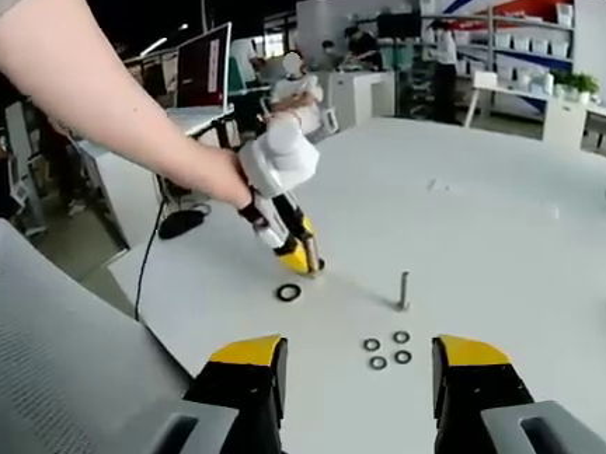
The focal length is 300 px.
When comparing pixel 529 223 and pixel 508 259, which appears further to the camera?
pixel 529 223

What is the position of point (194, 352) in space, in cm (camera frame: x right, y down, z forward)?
(-13.7, 15.3, 32.5)

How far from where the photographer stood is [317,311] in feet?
1.185

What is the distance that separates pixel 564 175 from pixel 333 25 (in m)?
6.142

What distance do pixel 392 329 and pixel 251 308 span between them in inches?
7.08

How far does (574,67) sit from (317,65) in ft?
15.852

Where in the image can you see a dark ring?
(288,294)

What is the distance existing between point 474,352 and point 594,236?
54.7 cm

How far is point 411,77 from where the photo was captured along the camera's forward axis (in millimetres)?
3698

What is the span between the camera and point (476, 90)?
7.479ft

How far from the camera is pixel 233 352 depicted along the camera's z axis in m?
0.096

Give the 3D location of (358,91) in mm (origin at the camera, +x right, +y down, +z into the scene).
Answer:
(644, -1656, 3323)

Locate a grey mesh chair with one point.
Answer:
(30, 404)

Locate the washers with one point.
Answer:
(404, 358)

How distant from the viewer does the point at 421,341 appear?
29.5cm

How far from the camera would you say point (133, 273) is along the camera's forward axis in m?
0.475

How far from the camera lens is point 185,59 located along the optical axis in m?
0.795

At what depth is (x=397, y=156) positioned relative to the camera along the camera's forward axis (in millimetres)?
772

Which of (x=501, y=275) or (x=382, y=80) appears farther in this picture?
(x=382, y=80)

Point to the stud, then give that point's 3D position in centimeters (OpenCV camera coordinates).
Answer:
(403, 289), at (11.3, 7.3, 32.0)

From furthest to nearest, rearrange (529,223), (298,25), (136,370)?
(298,25), (529,223), (136,370)
